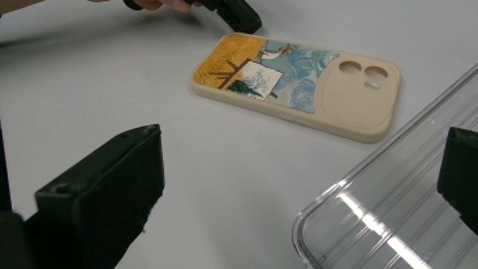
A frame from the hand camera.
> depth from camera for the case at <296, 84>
22.8 centimetres
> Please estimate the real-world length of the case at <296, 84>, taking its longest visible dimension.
16.5 centimetres
